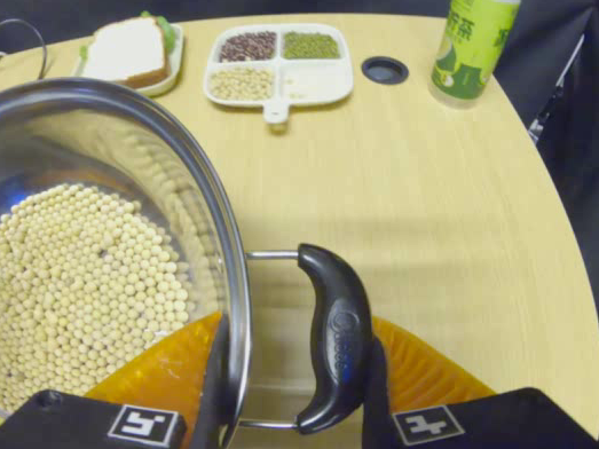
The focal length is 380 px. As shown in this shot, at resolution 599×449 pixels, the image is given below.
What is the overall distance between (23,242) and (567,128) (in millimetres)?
1056

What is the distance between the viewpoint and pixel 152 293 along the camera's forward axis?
0.182 m

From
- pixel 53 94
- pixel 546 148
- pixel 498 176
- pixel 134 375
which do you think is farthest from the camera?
pixel 546 148

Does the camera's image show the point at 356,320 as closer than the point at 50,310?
Yes

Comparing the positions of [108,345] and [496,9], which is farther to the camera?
[496,9]

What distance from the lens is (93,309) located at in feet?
0.584

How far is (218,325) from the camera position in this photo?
0.413 feet

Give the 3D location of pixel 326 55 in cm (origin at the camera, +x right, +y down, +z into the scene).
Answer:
(3.4, -21.8, 38.2)

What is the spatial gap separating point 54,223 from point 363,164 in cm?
25.5

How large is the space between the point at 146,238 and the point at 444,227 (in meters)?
0.226

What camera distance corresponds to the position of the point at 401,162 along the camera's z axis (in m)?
0.323

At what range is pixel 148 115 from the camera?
0.154m

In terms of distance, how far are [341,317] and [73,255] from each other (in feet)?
0.539

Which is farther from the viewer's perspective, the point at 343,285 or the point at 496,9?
the point at 496,9

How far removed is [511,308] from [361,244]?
13.7 cm

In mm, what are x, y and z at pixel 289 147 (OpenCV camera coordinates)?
(-9, -81, 335)

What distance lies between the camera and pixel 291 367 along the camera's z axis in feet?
0.795

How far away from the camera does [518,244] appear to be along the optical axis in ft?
0.912

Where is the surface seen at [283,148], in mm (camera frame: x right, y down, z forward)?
(-15, -80, 335)

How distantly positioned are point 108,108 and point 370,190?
219 millimetres

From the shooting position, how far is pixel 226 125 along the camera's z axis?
1.154 feet

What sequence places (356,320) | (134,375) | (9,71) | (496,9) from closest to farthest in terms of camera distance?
(134,375), (356,320), (496,9), (9,71)

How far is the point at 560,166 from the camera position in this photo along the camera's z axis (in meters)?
0.799
